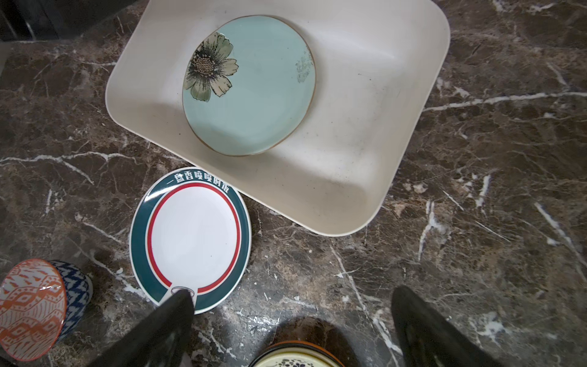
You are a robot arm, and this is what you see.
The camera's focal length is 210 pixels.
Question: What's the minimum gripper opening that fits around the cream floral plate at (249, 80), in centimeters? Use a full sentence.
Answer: The real width of the cream floral plate at (249, 80) is roughly 20.1 cm.

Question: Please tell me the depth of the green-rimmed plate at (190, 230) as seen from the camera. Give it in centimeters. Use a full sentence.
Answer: In camera coordinates, the green-rimmed plate at (190, 230) has a depth of 29.5 cm.

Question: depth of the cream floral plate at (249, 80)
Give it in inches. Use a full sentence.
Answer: From the lens, the cream floral plate at (249, 80) is about 12.1 in away.

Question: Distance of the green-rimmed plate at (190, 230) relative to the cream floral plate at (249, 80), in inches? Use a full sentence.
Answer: The actual distance between the cream floral plate at (249, 80) and the green-rimmed plate at (190, 230) is close to 8.7 in.

